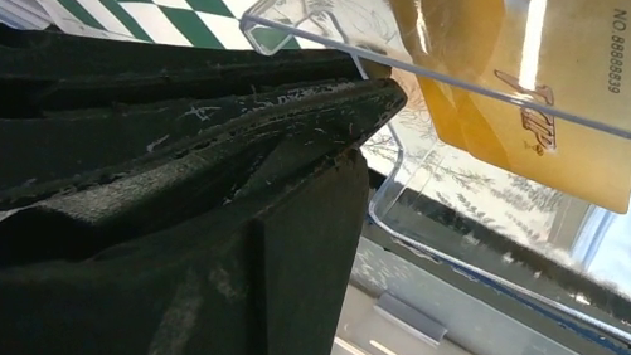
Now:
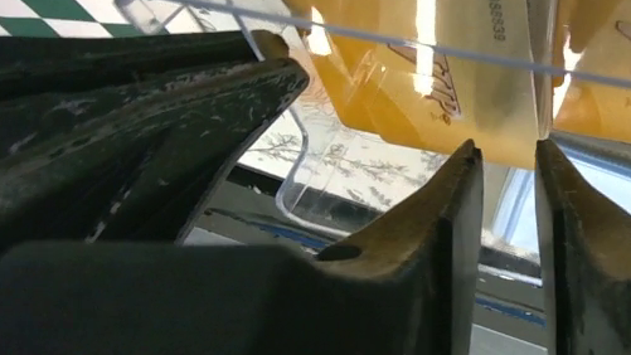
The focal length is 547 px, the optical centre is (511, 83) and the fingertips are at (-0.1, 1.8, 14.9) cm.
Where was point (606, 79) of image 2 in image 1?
out of view
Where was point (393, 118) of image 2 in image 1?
[485, 139]
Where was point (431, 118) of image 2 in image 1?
[523, 146]
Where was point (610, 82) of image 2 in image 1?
out of view
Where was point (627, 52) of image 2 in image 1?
out of view
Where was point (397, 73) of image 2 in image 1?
[497, 100]
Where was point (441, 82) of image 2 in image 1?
[542, 117]
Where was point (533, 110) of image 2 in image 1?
[630, 159]
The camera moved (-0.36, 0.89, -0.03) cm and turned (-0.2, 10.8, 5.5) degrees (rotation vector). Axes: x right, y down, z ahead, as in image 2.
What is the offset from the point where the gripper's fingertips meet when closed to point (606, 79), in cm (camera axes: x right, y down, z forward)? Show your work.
Match in image 1: out of view, so can't triangulate
Depth by eye ≈ 14.4 cm
Right of the camera = (x − centre x) × depth / focal length = (606 − 511) × 14.4 / 547 = 2.5 cm
Down from the camera = (y − centre y) × depth / focal length = (79 − 83) × 14.4 / 547 = -0.1 cm
Offset = (right, down, depth) − fingertips = (2.5, -0.1, 14.4) − (-0.1, 1.8, 14.9) = (2.6, -1.9, -0.5) cm
Would the fingertips close on that exact spot? maybe
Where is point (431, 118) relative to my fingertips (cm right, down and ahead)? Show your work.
Match in image 1: (523, 146)
Lens distortion: small
Corrected for the turn = (523, 146) rotated by (0.2, -10.8, -5.5) degrees = (425, 148)
Parallax in y = 148 − 118 = 30 px
Pixels from centre = 148 − 83 = 65 px
Depth = (focal length × move down − pixels from centre × move ahead) / parallax = (547 × 0.89 − 65 × (-0.03)) / 30 = (486.83 − (-1.95)) / 30 = 488.78 / 30 = 16.3 cm
Right of the camera = (x − centre x) × depth / focal length = (431 − 511) × 16.3 / 547 = -2.4 cm
Down from the camera = (y − centre y) × depth / focal length = (118 − 83) × 16.3 / 547 = 1.0 cm
Offset = (right, down, depth) − fingertips = (-2.4, 1.0, 16.3) − (-0.1, 1.8, 14.9) = (-2.3, -0.8, 1.4) cm
Would the fingertips close on that exact spot? maybe
